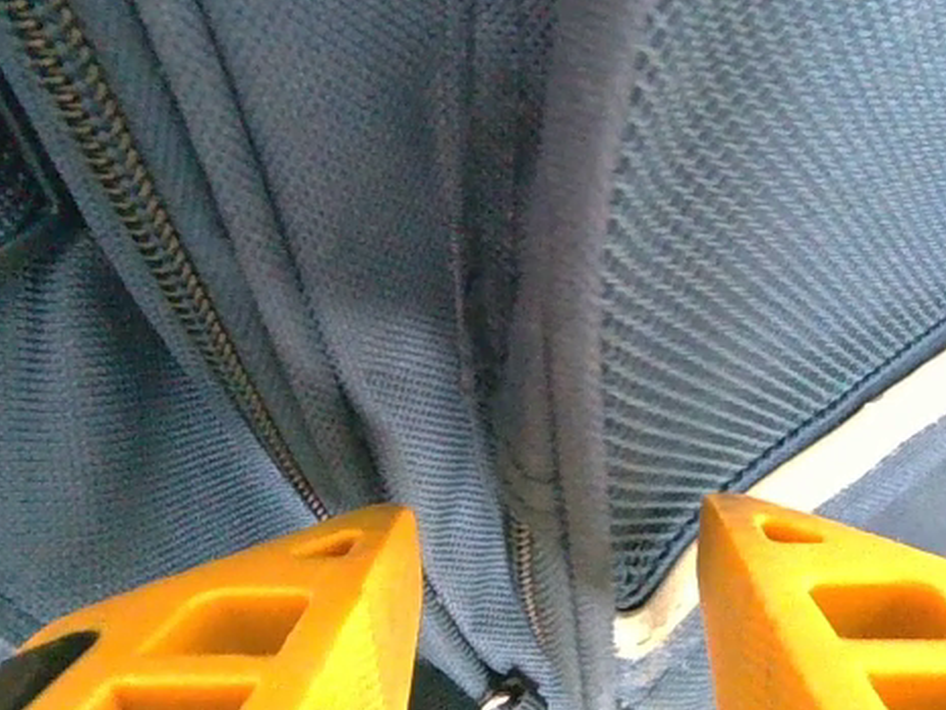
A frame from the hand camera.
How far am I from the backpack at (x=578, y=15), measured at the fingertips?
2.3 inches.
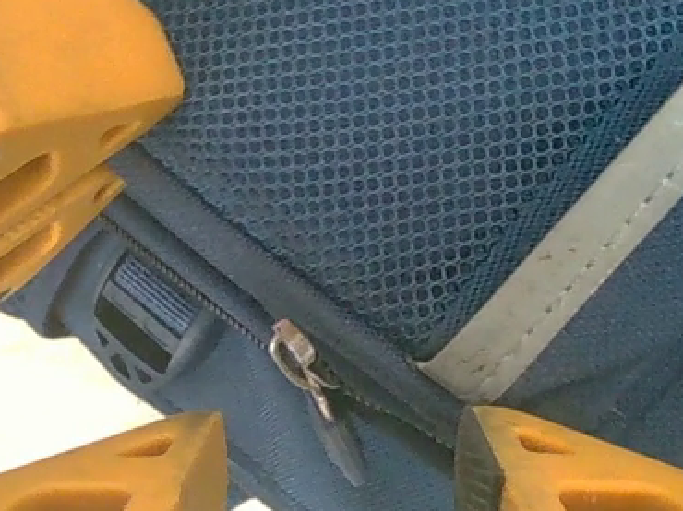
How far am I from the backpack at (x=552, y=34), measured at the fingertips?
2.4 inches.
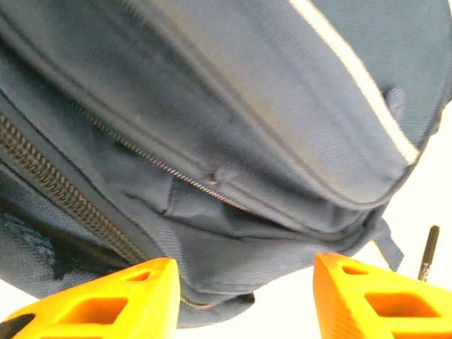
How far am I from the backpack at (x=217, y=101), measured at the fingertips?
2.5 inches.
